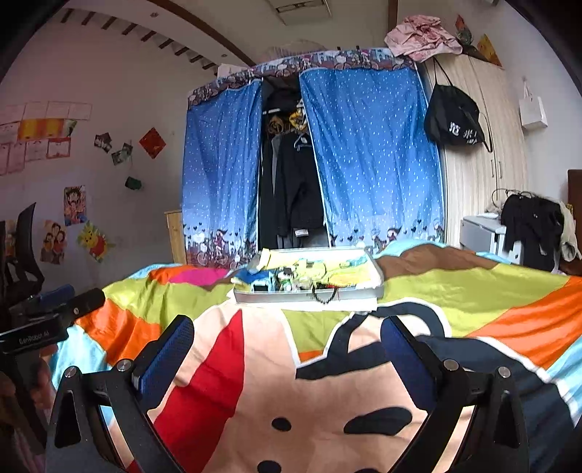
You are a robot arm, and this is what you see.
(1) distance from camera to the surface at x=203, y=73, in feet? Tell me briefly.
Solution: Seen from the camera, the surface at x=203, y=73 lies at a depth of 8.8 feet.
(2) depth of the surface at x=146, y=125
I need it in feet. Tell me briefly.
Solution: The range from the camera to the surface at x=146, y=125 is 6.6 feet.
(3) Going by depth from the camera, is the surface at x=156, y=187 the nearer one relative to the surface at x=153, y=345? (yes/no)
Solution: No
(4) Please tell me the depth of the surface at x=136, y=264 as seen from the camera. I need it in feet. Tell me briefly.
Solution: Looking through the camera, the surface at x=136, y=264 is about 6.8 feet away.
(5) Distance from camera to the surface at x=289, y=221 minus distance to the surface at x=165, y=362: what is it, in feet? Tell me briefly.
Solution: The front-to-back separation from the surface at x=165, y=362 back to the surface at x=289, y=221 is 4.0 feet.
